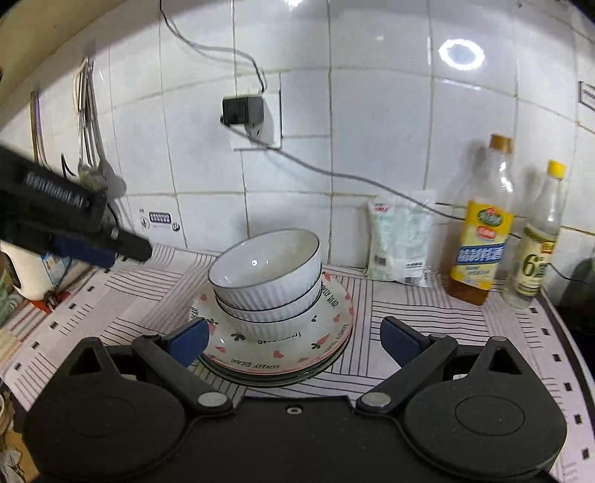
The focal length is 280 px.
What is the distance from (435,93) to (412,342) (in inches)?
15.38

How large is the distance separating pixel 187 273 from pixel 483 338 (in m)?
0.51

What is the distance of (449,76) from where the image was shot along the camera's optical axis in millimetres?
300

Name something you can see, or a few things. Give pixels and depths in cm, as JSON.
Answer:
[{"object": "white bag", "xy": [400, 242], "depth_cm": 39.8}, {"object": "charger", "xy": [242, 110], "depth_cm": 33.1}]

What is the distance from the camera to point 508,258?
408 millimetres

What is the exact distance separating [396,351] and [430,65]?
404 millimetres

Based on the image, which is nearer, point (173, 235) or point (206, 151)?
point (206, 151)

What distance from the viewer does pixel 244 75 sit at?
36.8 cm

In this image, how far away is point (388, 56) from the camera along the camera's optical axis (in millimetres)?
310

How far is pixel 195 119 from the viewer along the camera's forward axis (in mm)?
423

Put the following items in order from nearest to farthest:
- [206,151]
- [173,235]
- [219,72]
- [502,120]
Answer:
[502,120] → [219,72] → [206,151] → [173,235]

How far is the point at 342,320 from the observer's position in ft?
1.05

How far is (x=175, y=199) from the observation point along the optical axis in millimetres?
518

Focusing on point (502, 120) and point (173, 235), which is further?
point (173, 235)

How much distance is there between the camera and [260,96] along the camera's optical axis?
0.36 meters

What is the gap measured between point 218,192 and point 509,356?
498 mm

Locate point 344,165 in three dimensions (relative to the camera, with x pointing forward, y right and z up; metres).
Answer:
(0.417, 0.076, 0.145)

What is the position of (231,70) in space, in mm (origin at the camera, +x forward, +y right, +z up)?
(367, -106, 303)
